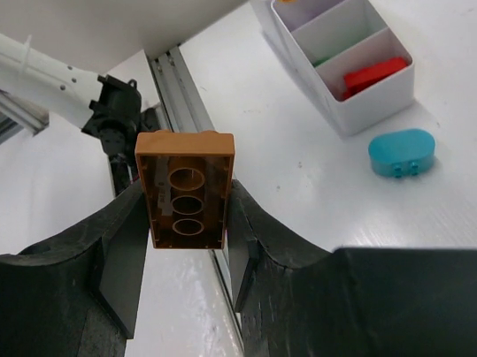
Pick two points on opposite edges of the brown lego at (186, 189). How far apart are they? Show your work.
True size ≈ 3.1 cm
Opposite edges: (143, 189), (229, 190)
Apparent size = sqrt((229 - 143)^2 + (190 - 189)^2) = 86 px
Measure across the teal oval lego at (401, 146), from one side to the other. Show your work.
True size ≈ 4.7 cm
Opposite edges: (400, 131), (405, 175)
Apparent size = sqrt((405 - 400)^2 + (175 - 131)^2) = 44 px
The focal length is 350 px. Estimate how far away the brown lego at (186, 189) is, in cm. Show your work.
Distance from the camera = focal length * true size / apparent size = 350 * 3.1 / 86 = 12.6 cm
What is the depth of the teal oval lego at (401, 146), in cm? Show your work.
Distance from the camera = focal length * true size / apparent size = 350 * 4.7 / 44 = 37.4 cm
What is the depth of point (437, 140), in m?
0.381
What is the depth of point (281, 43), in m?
0.509
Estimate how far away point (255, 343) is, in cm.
7.9
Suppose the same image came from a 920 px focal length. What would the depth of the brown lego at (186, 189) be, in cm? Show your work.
Distance from the camera = focal length * true size / apparent size = 920 * 3.1 / 86 = 33.2 cm
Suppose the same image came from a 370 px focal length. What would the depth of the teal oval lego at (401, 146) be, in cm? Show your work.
Distance from the camera = focal length * true size / apparent size = 370 * 4.7 / 44 = 39.5 cm
